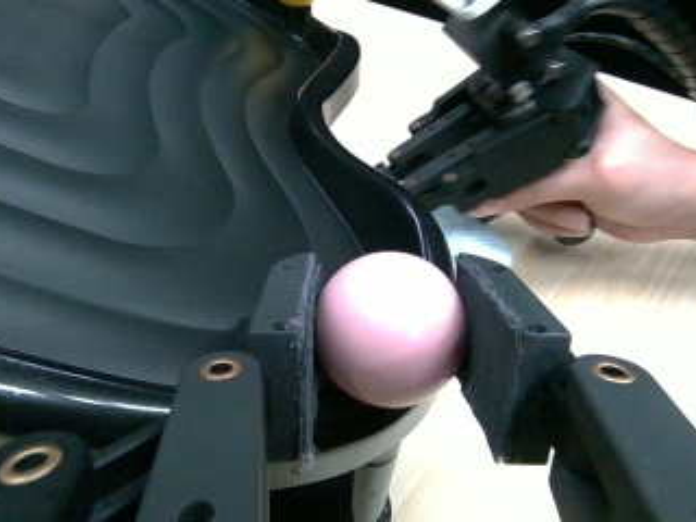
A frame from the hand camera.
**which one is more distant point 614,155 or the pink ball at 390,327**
point 614,155

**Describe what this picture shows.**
A gripper with two dark jaws holds a pink ball beside a black tray-like surface with wavy ridges, while a person's hand grips a black device in the background.

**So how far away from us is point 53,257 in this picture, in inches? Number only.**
4.2

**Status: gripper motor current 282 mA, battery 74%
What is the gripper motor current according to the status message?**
282 mA

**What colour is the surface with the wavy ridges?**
Black or dark grey

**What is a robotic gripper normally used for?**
It is used to grasp, hold and move objects.

